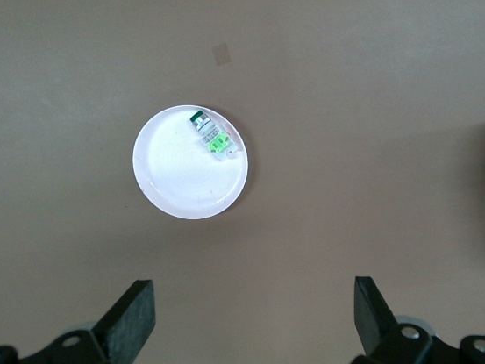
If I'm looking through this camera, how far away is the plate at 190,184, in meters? The plate at 190,184 sits 0.561 meters from the camera.
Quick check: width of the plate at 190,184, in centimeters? Width-wise, the plate at 190,184 comes in at 18.5 centimeters.
